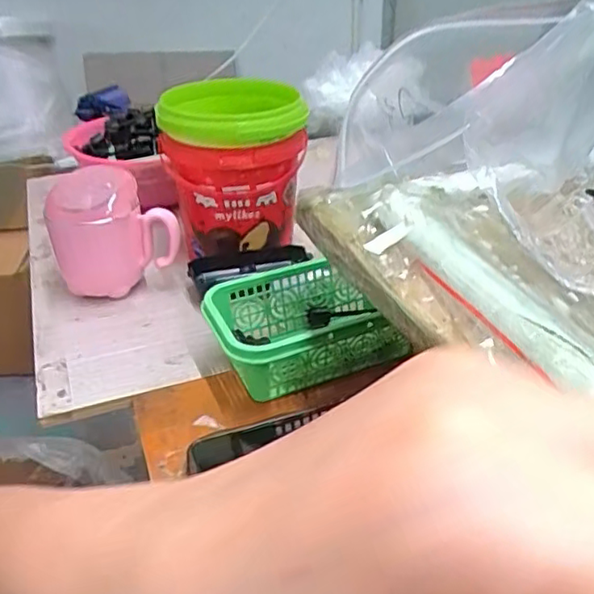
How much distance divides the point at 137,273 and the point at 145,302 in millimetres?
29

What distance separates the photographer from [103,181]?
530mm

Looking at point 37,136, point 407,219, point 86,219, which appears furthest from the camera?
point 37,136

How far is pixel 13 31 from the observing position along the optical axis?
59.97 inches

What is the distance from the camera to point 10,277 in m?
1.437

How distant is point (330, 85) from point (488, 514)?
89.6 cm

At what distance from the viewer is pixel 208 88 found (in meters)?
0.575

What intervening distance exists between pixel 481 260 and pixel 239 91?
15.03 inches

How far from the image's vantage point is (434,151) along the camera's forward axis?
461 millimetres

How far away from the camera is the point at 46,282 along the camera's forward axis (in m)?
0.574

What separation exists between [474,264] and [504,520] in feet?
0.761

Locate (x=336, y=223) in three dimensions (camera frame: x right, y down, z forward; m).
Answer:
(0.023, -0.044, 0.360)

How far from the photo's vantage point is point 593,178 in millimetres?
381

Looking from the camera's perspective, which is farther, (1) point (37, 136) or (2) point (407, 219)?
(1) point (37, 136)

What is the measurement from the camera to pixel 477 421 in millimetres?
76

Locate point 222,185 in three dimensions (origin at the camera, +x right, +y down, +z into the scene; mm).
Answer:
(-64, -96, 522)

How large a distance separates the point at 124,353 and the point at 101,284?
0.304 ft

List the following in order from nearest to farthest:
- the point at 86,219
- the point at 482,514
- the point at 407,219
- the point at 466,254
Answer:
the point at 482,514
the point at 466,254
the point at 407,219
the point at 86,219

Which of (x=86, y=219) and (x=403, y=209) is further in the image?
(x=86, y=219)

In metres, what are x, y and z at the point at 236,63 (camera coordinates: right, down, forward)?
(-0.143, -0.556, 1.445)

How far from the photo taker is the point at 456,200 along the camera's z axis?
35.4cm

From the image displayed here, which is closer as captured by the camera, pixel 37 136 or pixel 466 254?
pixel 466 254
